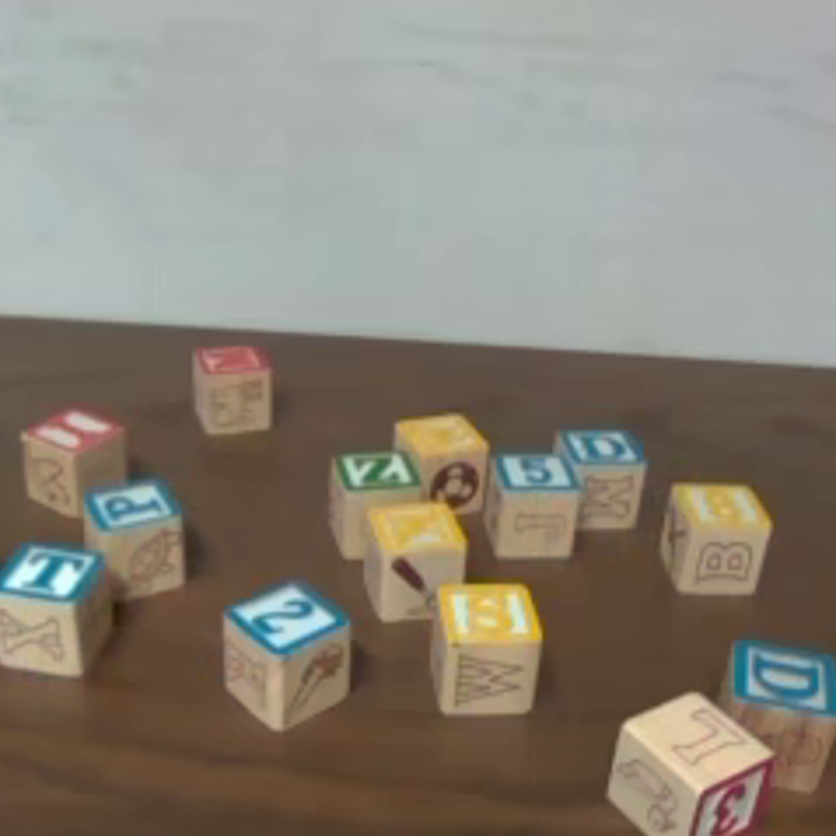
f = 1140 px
Question: From the middle of the image, which direction, right or left, should a sideways sweep go so that it meets the yellow-faced cube located at column 718, row 515 on its way to the border?
Answer: right

Question: Tapping the yellow-faced cube located at column 718, row 515 on its left edge sends it which way, toward the centre or away from the centre of the image?
Answer: away from the centre

